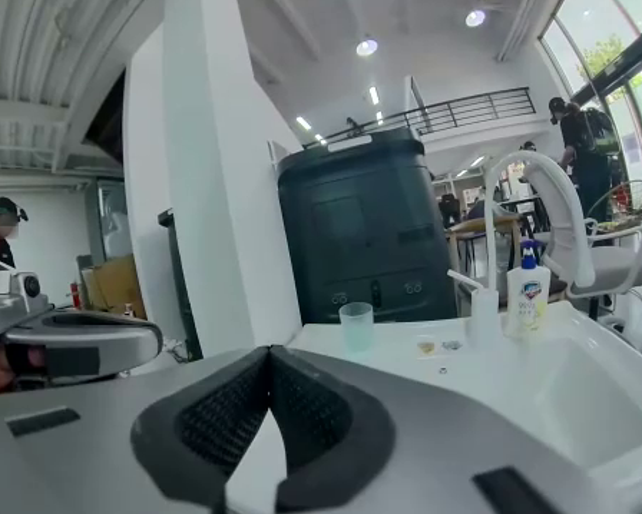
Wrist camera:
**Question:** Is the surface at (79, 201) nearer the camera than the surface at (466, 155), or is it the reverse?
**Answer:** surface at (79, 201)

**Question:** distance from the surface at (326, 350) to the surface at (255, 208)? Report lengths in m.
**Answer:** 0.390

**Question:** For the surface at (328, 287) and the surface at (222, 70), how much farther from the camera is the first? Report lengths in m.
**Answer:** 0.276

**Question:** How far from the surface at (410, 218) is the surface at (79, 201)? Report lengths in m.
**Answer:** 4.074

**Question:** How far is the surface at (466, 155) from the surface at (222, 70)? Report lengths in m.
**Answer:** 6.536

